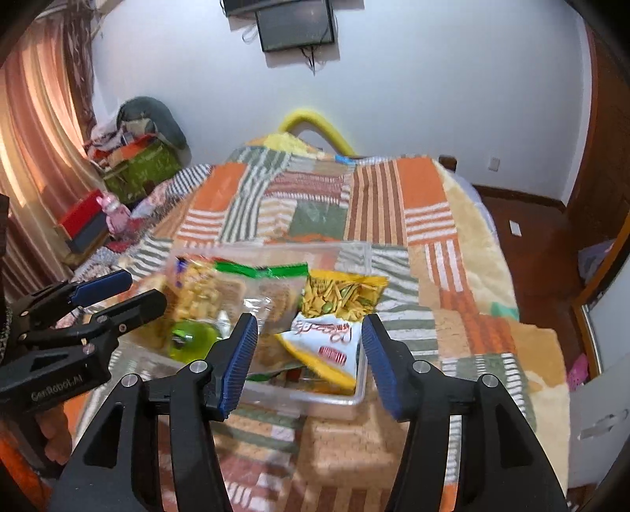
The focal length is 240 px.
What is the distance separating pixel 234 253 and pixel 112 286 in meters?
0.23

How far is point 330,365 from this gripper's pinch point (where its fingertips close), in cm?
3.4

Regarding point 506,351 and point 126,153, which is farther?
point 126,153

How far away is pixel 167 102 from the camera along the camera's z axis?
121.1cm

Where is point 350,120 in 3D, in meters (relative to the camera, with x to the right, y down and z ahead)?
(0.249, -0.834, 1.237)

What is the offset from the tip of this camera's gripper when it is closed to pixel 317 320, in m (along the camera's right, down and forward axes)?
(0.006, 0.003, 0.035)

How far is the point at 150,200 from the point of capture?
3.271 ft

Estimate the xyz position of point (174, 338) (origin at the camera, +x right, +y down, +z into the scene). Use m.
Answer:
(-0.111, 0.063, 0.173)

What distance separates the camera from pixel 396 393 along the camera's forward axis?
0.211ft

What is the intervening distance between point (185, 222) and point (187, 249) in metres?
0.09

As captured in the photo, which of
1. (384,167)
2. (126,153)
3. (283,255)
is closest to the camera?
(283,255)

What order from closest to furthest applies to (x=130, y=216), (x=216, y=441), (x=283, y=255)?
(x=216, y=441), (x=283, y=255), (x=130, y=216)

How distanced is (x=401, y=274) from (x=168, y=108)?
1814mm

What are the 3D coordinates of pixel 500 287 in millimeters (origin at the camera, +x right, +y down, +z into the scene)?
(324, 42, 314)

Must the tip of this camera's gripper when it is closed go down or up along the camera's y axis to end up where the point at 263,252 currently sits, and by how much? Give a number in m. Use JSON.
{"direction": "up", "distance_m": 0.052}

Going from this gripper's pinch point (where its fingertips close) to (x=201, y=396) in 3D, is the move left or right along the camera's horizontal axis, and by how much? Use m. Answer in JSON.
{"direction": "left", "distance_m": 0.035}

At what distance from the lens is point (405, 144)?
1280mm

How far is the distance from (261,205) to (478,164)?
152.8 cm

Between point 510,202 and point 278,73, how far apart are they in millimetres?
1785

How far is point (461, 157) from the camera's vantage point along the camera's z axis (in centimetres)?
123.7

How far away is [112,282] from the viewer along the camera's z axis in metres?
0.15

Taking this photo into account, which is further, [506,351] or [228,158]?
[228,158]

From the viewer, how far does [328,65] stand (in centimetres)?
100.9

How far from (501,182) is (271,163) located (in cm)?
163.9

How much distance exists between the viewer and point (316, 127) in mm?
1295

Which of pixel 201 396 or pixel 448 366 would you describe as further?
pixel 448 366

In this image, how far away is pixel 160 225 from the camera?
0.58 metres
